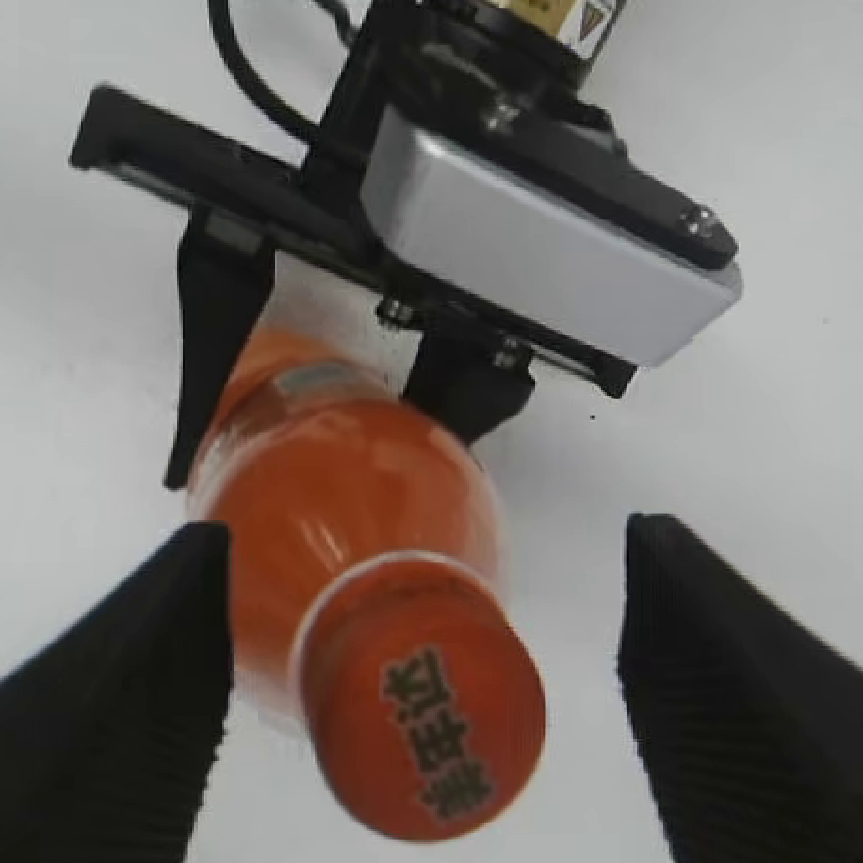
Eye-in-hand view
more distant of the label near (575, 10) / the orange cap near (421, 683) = label
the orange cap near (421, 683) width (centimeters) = 3
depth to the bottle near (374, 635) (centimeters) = 11
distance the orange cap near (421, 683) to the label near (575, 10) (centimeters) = 16
